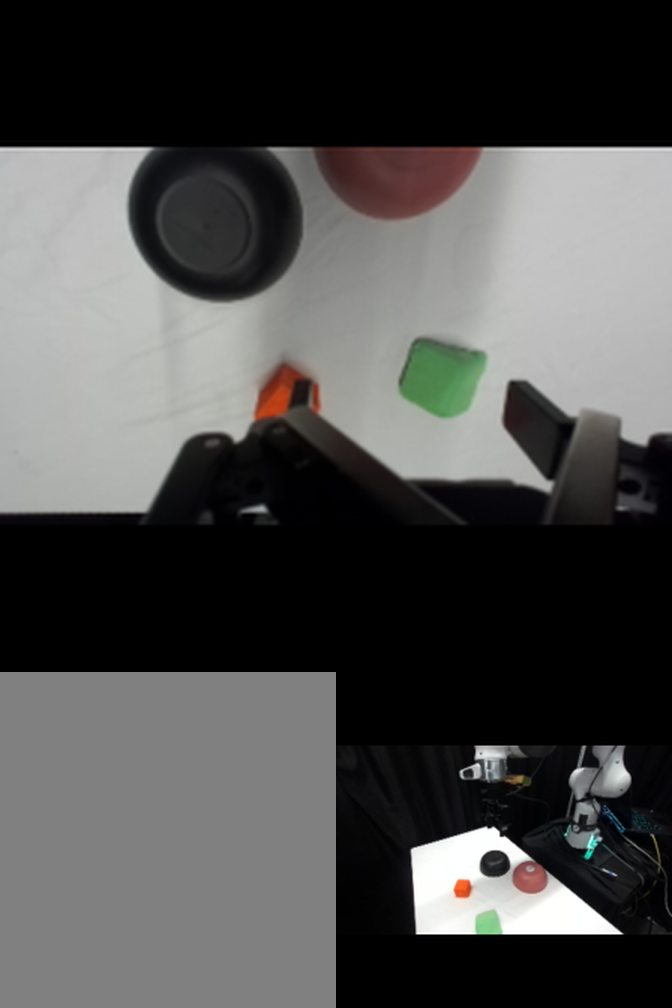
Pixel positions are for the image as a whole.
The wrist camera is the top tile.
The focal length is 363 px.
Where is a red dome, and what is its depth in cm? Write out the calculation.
Location: (397, 178)
Edges: (328, 182), (463, 182)
Apparent size = 463 - 328 = 135 px
Actual size ~ 13.8 cm
Distance = focal length * actual size / apparent size = 363 * 13.8 / 135 = 37.1 cm
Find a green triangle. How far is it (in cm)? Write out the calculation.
Location: (442, 376)
Edges: (406, 366), (475, 389)
Apparent size = sqrt((475 - 406)**2 + (389 - 366)**2) = 73 px
Actual size ~ 8.7 cm
Distance = focal length * actual size / apparent size = 363 * 8.7 / 73 = 43.3 cm
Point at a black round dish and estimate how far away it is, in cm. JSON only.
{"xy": [217, 223], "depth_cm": 32.8}
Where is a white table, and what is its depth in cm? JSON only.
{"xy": [601, 271], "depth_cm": 44.1}
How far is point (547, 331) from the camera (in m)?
0.464
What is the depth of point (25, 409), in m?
0.443
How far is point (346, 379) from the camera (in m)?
0.464
